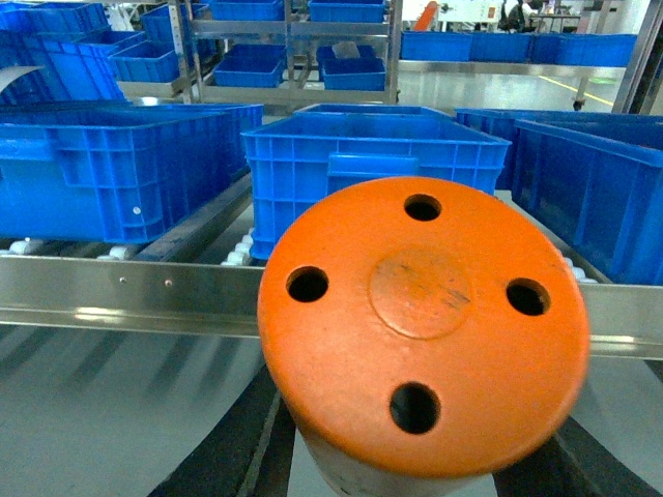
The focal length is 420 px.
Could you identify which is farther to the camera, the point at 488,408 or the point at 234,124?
the point at 234,124

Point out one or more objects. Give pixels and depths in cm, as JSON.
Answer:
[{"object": "round orange cap", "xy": [426, 321], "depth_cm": 6.5}]

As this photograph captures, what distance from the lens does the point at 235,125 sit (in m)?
1.014

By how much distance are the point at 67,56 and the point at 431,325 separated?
4.484 feet

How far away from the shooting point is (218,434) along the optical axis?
0.072 m

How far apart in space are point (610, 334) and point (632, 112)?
83.0cm

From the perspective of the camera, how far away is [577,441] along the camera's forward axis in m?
0.070

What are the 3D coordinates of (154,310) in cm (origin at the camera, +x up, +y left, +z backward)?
(-6.6, 23.5, -53.0)

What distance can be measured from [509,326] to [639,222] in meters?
0.542

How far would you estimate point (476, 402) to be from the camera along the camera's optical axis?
0.064 m

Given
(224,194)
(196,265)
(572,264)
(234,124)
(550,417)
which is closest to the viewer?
(550,417)

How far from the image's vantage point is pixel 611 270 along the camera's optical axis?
20.52 inches

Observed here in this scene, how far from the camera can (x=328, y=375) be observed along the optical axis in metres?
0.066

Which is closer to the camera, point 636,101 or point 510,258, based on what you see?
point 510,258

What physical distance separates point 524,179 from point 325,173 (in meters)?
0.494

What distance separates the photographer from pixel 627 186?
48.3cm

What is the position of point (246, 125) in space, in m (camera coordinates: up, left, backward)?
(0.353, 0.248, -1.104)

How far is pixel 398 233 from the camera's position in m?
0.068
